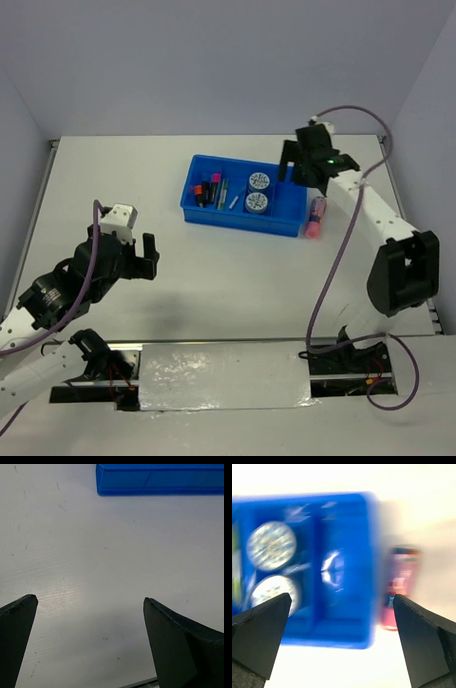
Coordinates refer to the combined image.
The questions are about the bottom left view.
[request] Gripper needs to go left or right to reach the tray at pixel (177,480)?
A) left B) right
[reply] B) right
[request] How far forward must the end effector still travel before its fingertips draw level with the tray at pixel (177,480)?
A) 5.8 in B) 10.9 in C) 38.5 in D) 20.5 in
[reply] B) 10.9 in
